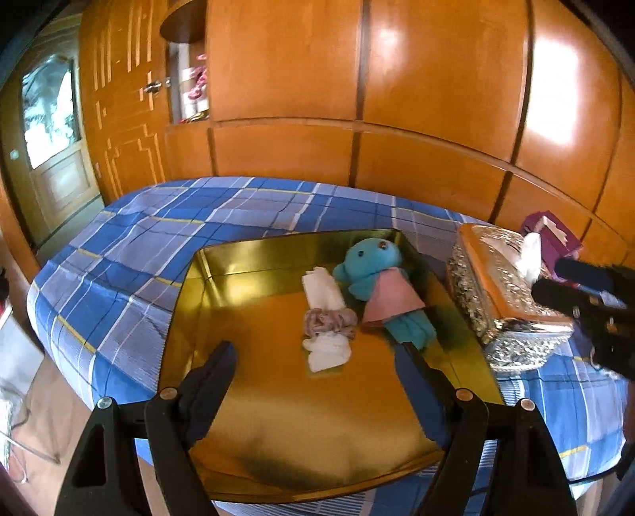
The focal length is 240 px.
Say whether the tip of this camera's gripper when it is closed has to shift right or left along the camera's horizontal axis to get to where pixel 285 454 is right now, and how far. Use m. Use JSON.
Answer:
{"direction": "left", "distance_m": 0.025}

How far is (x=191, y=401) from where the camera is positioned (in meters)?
0.066

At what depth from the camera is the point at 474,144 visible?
0.400 metres

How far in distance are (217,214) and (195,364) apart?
0.318m

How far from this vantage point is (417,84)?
35.5 centimetres

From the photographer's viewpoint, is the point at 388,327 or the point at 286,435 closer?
the point at 286,435

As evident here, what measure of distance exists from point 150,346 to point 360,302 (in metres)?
0.258

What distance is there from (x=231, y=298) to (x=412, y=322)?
21.5cm

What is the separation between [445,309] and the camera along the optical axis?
0.234 m

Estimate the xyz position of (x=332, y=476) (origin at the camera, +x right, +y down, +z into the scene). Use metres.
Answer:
(0.014, 0.163, 0.150)

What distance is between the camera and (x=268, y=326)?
0.865 feet

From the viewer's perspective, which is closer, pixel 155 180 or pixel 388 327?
pixel 388 327

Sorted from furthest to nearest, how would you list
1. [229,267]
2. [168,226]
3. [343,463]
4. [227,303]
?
[168,226] → [229,267] → [227,303] → [343,463]

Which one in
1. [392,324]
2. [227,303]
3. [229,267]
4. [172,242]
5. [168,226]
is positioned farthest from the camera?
[168,226]

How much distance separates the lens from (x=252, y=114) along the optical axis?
483 millimetres

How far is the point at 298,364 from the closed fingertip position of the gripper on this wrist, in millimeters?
115

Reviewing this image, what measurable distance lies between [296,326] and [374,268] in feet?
0.355

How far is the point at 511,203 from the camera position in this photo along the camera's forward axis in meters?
0.452

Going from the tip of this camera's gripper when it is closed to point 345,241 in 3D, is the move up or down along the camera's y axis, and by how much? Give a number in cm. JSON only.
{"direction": "up", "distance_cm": 8.2}

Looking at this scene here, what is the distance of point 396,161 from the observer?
0.490 metres

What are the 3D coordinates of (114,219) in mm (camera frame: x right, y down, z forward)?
(-523, -151, 462)

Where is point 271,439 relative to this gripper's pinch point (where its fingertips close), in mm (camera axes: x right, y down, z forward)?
(-37, 105, 44)

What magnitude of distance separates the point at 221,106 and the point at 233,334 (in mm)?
569

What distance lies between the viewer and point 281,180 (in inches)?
22.24

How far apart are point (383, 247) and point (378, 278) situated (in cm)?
3.5

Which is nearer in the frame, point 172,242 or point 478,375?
point 478,375

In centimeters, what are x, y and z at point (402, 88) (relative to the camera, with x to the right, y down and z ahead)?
(18.3, -39.4, 37.2)
